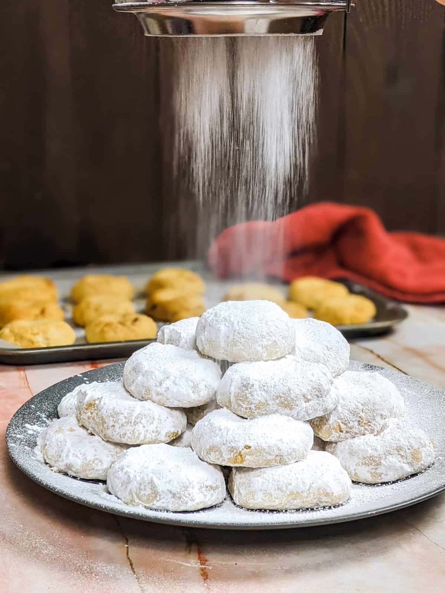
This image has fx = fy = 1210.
> For the log: distance between the golden brown cookie at (x=121, y=328) and the stack of cookies at (x=239, y=419) (centimeters)?
25.1 centimeters
> Which one is deeper in the image, the stack of cookies or the golden brown cookie at (x=121, y=328)?
the golden brown cookie
